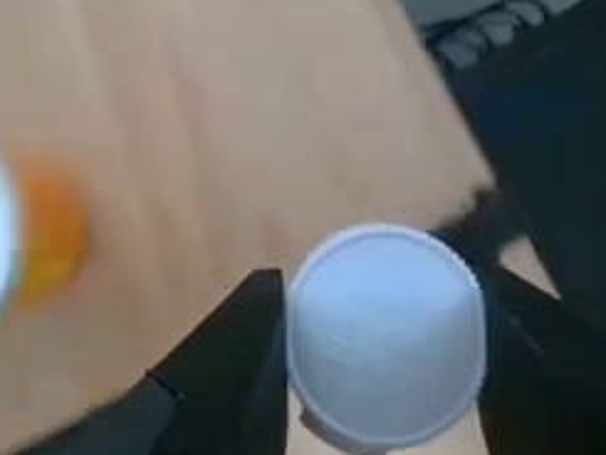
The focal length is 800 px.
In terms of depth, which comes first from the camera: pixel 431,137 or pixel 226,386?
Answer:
Pixel 226,386.
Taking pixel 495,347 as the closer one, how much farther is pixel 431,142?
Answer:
109 millimeters.
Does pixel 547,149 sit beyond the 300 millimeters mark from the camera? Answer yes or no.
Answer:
Yes.
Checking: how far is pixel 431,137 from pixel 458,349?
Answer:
111 millimeters.
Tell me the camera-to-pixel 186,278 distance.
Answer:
201 millimeters.
